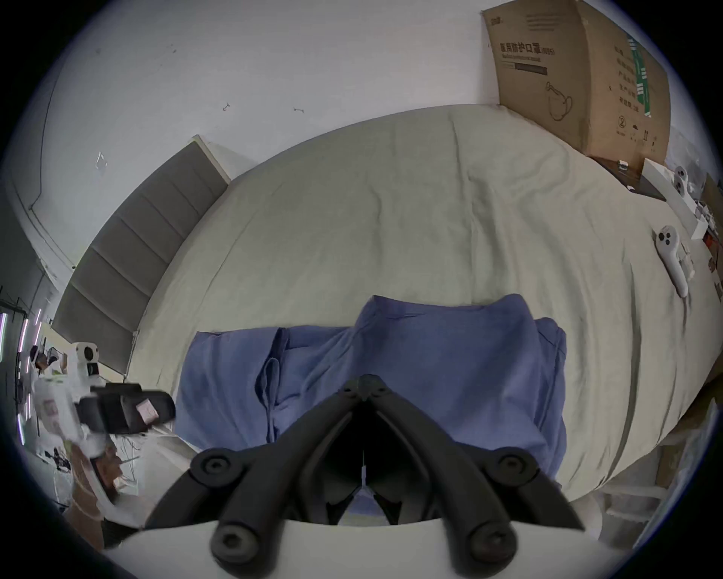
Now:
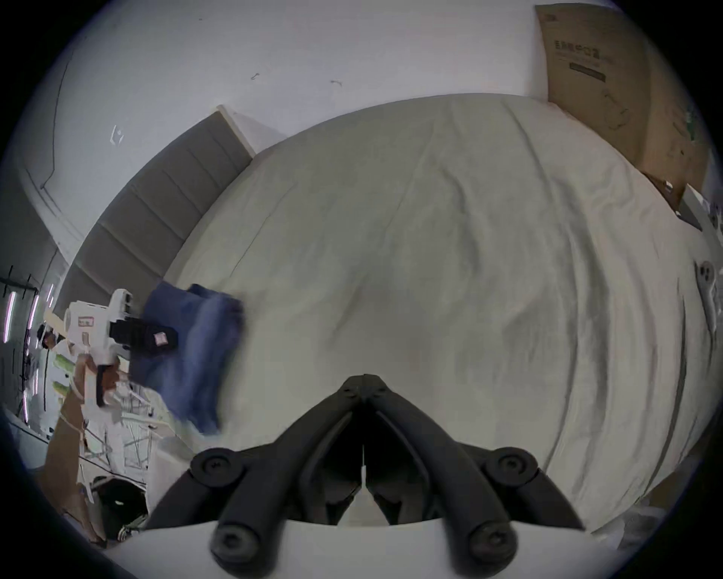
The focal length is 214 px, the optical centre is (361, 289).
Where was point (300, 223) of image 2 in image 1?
[259, 243]
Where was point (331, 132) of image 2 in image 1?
[294, 158]
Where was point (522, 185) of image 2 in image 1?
[439, 189]
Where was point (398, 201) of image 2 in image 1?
[331, 219]
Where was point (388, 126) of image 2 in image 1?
[339, 149]
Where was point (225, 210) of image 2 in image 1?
[203, 235]
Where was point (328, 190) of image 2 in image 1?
[282, 214]
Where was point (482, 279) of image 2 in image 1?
[384, 273]
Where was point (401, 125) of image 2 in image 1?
[350, 148]
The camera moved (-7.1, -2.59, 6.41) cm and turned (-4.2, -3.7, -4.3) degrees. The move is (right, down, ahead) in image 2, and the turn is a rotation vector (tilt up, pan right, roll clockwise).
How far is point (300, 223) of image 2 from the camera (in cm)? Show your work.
Same point in image 1: (259, 243)
Lens distortion: too large to triangulate
Estimated depth ≈ 33.4 cm
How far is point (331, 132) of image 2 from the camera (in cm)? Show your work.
Same point in image 1: (294, 158)
Lens distortion: too large to triangulate
Estimated depth ≈ 60.1 cm
